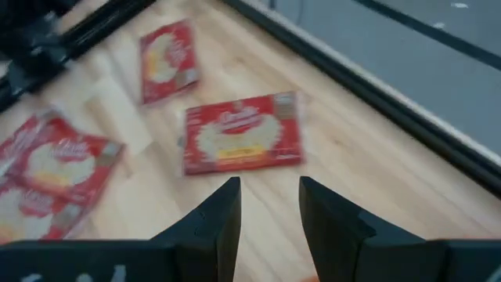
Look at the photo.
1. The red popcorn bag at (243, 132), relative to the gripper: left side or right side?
It's left for the red popcorn bag at (243, 132).
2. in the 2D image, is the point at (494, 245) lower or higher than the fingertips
The point at (494, 245) is lower in the 2D image.
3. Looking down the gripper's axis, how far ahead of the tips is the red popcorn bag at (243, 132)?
233 mm in the pointing direction.
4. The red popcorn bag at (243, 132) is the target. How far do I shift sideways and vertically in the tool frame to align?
Move the gripper 19 mm to the left and 54 mm down.
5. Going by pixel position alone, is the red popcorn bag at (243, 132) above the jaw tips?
Yes.
